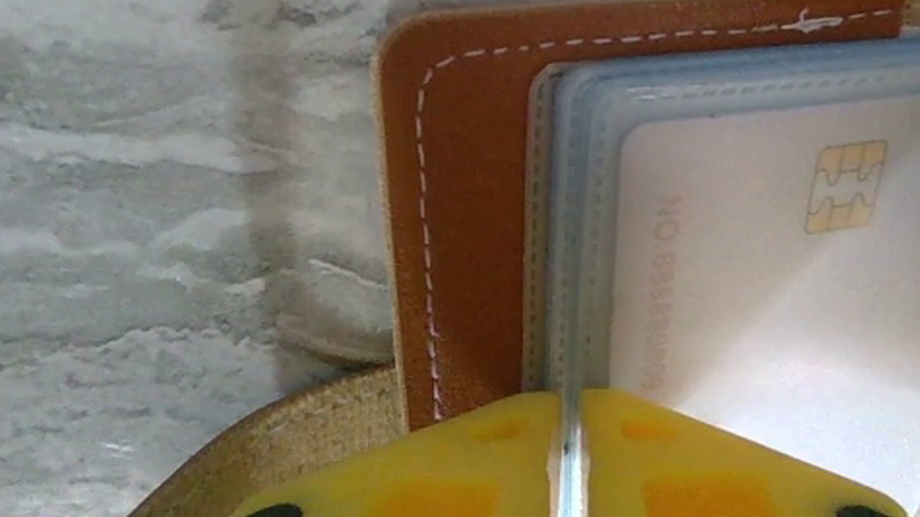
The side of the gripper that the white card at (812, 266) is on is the right.
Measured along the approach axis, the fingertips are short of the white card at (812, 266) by 0.6 cm.
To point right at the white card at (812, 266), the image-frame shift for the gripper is up.
